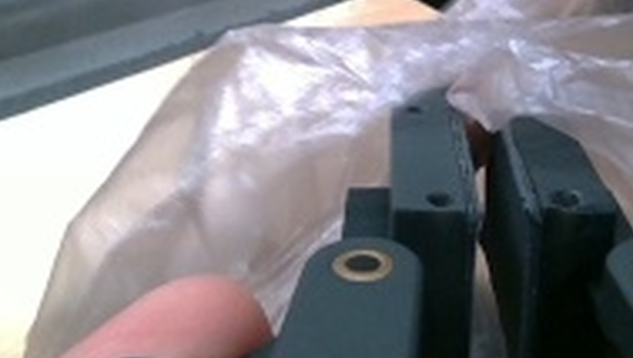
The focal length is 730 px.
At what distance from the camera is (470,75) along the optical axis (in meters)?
0.12

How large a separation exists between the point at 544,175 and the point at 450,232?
0.046ft

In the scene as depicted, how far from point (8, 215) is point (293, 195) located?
0.38m

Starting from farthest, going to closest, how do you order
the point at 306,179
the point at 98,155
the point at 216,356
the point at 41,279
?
the point at 98,155, the point at 41,279, the point at 306,179, the point at 216,356

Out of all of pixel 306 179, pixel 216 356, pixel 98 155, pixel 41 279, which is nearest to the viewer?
pixel 216 356

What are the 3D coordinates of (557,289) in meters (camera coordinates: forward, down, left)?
(0.078, 0.012, -0.026)

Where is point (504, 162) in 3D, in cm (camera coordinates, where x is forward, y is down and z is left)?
(9.0, -0.2, -2.4)

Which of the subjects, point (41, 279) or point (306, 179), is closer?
point (306, 179)

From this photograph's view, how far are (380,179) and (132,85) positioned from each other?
47.6 cm

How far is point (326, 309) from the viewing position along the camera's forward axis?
68 mm

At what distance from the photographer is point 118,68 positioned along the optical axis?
1.76 meters

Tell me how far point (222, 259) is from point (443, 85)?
0.05 meters

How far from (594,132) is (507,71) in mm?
20

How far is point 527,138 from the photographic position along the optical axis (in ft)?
0.30

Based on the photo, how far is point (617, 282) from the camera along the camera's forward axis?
0.07 metres

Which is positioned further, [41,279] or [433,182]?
[41,279]

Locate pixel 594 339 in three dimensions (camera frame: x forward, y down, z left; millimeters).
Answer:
(79, 18, -31)

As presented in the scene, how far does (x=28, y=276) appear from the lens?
0.42 m

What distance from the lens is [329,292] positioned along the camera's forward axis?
70mm

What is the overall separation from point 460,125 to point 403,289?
0.129ft

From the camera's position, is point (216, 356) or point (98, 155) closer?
point (216, 356)

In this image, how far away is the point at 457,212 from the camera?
78 mm

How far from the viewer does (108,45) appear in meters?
1.84
